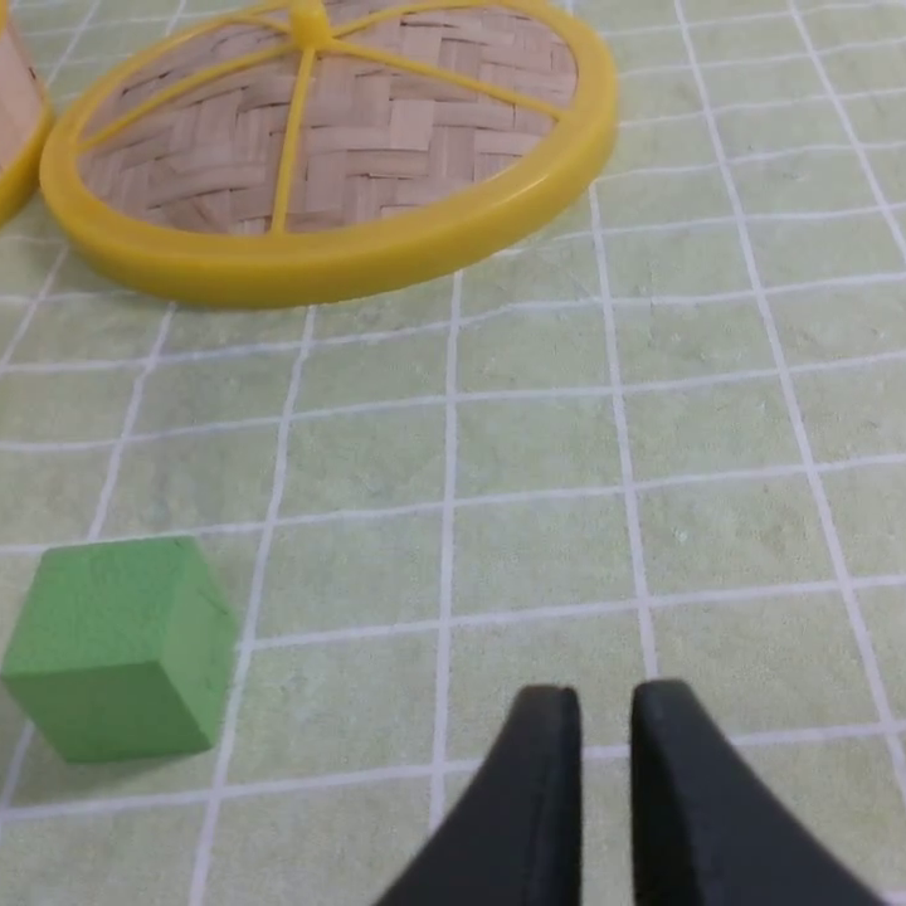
Query: The small green cube at (118, 656) should sit in the middle of the final image. Adding canvas is not allowed, only trimming: which side, right or left?
Result: right
Query: Were the small green cube at (118, 656) exchanged with an item placed at the very middle of the picture, in which direction, right or left, would the small green cube at (118, 656) be carried?
Result: right
